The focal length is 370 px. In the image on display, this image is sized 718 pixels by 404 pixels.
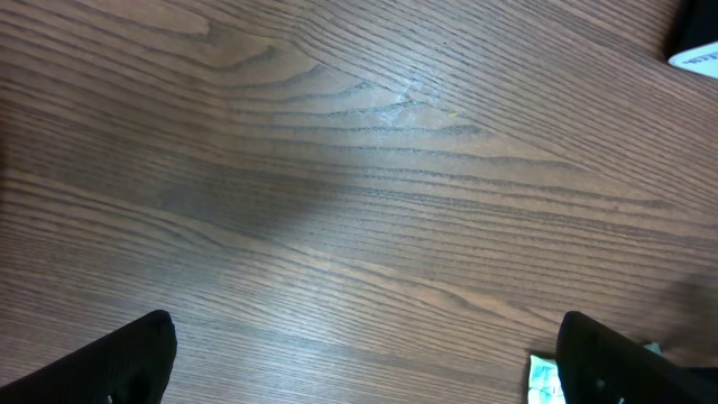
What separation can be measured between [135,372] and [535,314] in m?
0.311

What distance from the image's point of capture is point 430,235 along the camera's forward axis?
27.5 centimetres

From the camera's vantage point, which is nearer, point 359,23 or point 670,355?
point 359,23

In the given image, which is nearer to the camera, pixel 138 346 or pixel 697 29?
pixel 138 346

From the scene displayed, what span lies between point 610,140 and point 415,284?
0.186 meters

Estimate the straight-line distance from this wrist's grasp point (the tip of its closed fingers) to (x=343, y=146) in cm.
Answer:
16.8

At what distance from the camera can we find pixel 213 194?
0.794ft

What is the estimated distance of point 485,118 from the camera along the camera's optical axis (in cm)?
25.7

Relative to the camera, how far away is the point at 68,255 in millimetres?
238

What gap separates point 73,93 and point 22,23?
1.62 inches

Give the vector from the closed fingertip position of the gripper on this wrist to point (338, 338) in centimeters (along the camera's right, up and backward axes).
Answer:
(-1.7, -7.2, -19.1)

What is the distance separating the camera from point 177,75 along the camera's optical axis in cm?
22.0

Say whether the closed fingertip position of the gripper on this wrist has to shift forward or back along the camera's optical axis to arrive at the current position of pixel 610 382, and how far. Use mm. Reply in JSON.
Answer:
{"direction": "back", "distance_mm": 26}

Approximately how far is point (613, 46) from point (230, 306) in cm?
33.3

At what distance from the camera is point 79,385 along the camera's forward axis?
0.214ft

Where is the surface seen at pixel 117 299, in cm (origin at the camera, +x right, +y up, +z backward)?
(-17.0, -6.6, -25.1)

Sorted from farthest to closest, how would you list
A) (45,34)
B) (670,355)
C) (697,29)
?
(670,355), (697,29), (45,34)

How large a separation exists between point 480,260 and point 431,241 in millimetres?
46

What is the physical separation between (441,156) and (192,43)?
175 millimetres

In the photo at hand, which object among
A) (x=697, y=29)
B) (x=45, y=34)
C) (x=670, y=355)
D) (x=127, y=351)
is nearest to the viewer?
(x=127, y=351)

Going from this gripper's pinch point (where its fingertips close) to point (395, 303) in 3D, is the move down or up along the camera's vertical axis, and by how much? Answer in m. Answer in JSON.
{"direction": "down", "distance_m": 0.045}

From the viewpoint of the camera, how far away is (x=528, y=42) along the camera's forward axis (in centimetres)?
24.7

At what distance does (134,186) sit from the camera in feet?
0.764

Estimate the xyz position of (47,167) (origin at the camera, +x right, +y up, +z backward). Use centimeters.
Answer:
(-19.3, 2.2, -22.2)

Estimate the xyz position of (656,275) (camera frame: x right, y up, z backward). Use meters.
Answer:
(0.263, -0.064, -0.320)

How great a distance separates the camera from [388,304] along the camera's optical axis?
28.5 cm

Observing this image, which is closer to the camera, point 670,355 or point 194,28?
point 194,28
